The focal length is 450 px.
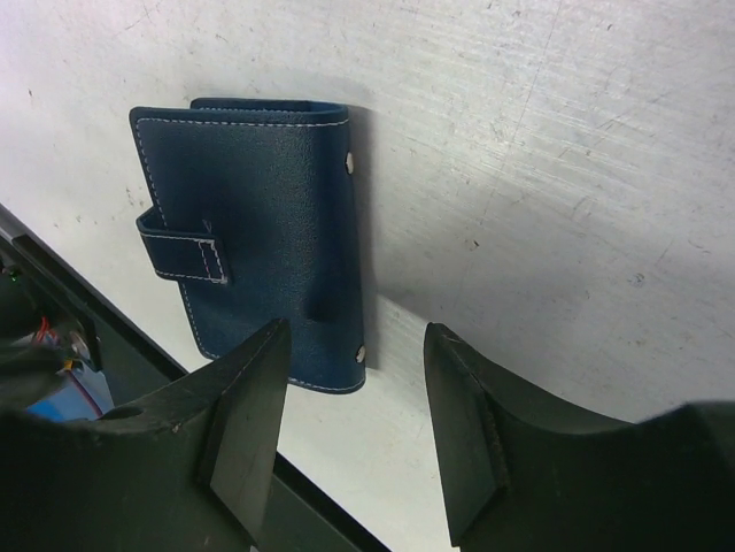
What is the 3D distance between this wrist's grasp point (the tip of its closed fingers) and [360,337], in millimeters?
19

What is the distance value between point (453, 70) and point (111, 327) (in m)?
0.349

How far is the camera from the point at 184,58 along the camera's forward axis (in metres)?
0.172

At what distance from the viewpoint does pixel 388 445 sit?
0.202 metres

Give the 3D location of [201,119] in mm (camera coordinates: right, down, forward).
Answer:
(-49, -46, 134)

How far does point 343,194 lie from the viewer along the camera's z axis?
13.8 centimetres

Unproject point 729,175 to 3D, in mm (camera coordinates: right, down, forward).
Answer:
(73, -20, 89)

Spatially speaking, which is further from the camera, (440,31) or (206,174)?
(206,174)

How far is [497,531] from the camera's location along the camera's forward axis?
0.244 feet

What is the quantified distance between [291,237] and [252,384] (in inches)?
2.25

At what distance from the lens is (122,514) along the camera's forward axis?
0.170 ft

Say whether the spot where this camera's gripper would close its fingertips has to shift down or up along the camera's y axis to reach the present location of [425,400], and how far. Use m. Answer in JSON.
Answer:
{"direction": "down", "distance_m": 0.030}

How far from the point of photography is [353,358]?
168mm

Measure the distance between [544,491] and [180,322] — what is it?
26.1 centimetres

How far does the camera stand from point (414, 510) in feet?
0.697

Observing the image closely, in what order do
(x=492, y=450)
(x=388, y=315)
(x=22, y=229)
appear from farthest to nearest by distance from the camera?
(x=22, y=229) > (x=388, y=315) > (x=492, y=450)

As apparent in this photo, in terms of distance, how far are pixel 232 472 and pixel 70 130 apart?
0.254m

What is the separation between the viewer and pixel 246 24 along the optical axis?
0.481 ft

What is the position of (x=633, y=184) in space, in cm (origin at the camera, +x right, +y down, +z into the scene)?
(6.0, -2.0, 10.0)

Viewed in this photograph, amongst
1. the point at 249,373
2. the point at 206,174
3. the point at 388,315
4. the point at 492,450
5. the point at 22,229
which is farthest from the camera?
the point at 22,229

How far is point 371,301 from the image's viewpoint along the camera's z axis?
168 mm

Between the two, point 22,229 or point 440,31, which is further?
point 22,229

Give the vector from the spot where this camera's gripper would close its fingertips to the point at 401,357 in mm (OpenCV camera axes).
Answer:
(17, 12, 21)

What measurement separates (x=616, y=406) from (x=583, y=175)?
0.067 meters

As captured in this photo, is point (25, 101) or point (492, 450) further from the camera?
point (25, 101)

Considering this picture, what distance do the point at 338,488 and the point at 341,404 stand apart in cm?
7.0

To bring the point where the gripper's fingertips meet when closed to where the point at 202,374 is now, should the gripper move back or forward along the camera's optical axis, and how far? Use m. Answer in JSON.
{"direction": "back", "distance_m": 0.052}
